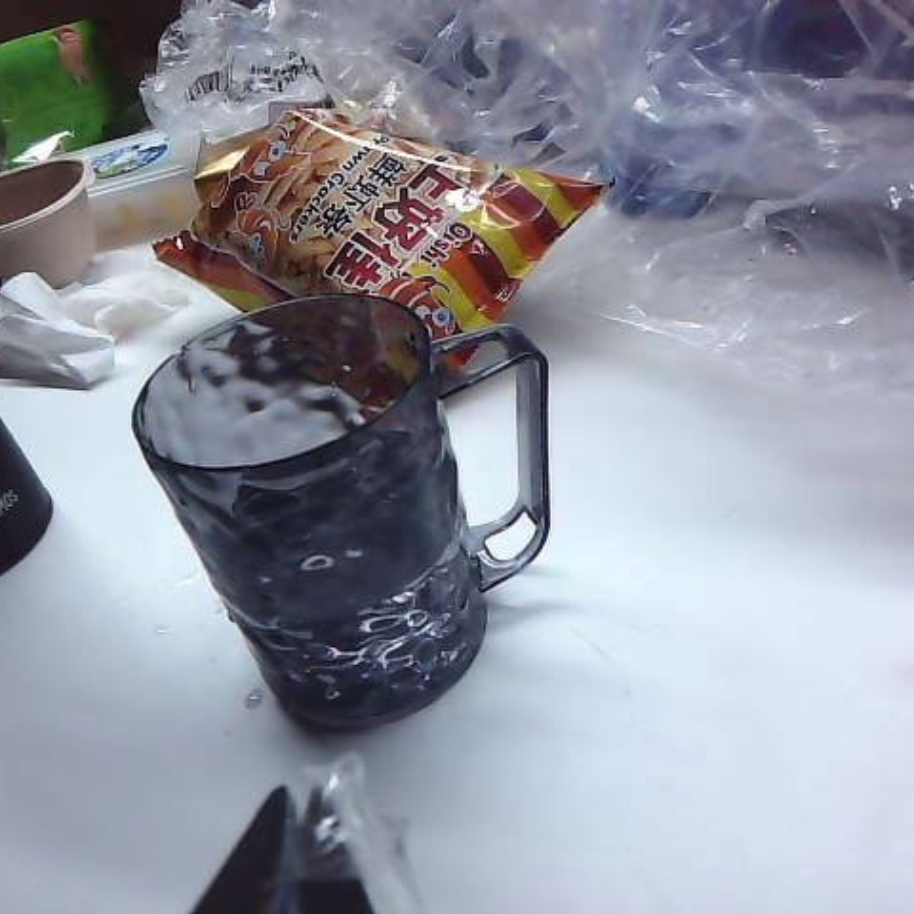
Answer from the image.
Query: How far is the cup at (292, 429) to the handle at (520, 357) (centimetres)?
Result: 7.9 cm
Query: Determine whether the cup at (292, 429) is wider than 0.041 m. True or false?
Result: true
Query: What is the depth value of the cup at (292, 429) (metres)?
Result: 0.265 m
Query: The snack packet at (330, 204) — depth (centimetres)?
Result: 36.8 cm
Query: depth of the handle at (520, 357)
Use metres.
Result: 0.221 m
